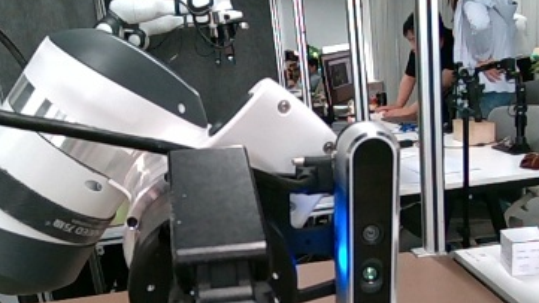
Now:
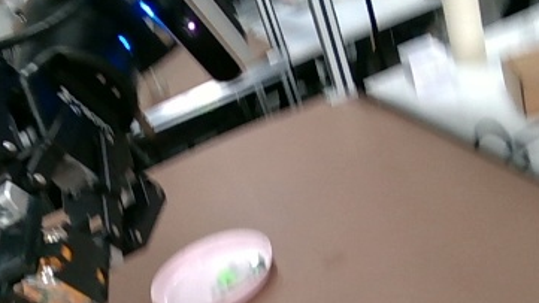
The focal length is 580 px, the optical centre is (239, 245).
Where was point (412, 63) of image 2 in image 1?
[514, 246]
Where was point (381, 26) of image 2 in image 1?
[471, 183]
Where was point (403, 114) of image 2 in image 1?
[497, 297]
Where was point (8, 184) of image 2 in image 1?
moved
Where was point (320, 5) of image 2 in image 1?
[432, 164]
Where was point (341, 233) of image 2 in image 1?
out of view
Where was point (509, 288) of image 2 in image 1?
out of view
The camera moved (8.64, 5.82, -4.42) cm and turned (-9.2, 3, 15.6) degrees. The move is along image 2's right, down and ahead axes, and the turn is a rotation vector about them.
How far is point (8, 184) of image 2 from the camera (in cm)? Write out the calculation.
Match in image 1: it moved, so can't triangulate
Depth ≈ 29.7 cm
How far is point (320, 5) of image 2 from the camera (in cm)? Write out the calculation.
Match in image 1: (432, 164)
Lens distortion: small
Without the rotation = (432, 164) rotated by (9.2, -3, -15.6) degrees = (364, 22)
Disparity in x = 364 − 320 = 44 px
Pixels from centre = 364 − 239 = 125 px
Depth = (focal length × move right − pixels from centre × move ahead) ÷ disparity = (580 × 8.64 − 125 × (-4.42)) ÷ 44 = (5011.2 − (-552.5)) ÷ 44 = 5563.7 ÷ 44 = 126.4 cm
